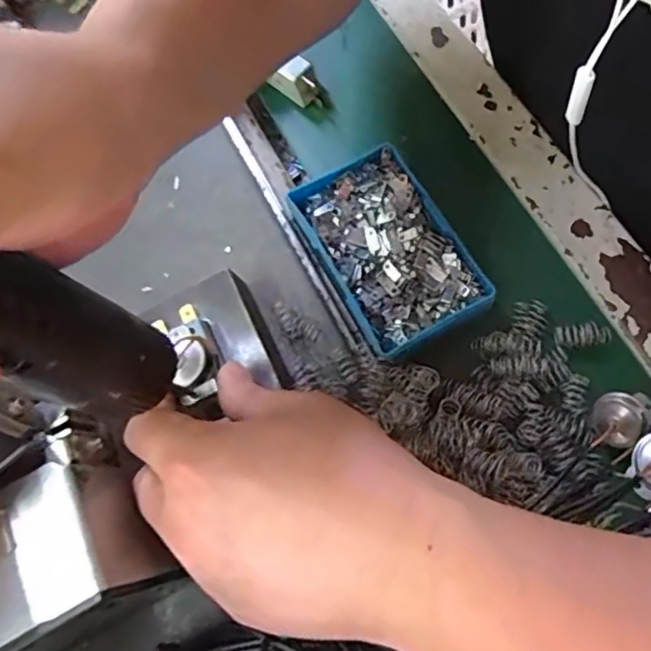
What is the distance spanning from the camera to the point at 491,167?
1.120 ft

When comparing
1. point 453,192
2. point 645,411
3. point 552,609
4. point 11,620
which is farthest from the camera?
point 453,192

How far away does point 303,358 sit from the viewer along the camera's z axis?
30.3 cm

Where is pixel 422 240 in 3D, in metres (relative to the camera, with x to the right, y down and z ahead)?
(0.056, -0.049, 0.326)

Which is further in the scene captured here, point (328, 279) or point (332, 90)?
point (332, 90)

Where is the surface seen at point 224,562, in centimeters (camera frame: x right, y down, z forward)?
(-3.0, 7.5, 20.2)

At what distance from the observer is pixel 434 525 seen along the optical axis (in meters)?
0.173

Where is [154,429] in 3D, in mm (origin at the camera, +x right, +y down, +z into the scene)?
(-60, 37, 231)

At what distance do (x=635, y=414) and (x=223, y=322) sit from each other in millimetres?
205

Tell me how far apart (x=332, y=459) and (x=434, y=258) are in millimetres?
164

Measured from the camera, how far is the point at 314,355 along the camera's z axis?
30.2cm

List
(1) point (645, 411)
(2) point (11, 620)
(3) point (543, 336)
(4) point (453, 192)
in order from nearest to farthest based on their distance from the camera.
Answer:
1. (2) point (11, 620)
2. (1) point (645, 411)
3. (3) point (543, 336)
4. (4) point (453, 192)

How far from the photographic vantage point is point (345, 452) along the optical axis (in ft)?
0.638

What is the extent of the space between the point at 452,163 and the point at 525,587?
257mm

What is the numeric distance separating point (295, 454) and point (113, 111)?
0.370 feet

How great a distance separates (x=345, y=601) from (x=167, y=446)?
0.264 feet

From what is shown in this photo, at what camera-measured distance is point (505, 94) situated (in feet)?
1.156

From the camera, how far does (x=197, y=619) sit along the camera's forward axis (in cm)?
28.5

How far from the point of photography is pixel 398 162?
0.337 m

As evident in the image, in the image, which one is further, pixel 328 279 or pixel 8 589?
pixel 328 279

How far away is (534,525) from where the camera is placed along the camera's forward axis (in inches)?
6.59

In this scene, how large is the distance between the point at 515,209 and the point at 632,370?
0.368 ft

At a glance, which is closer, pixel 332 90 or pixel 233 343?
pixel 233 343
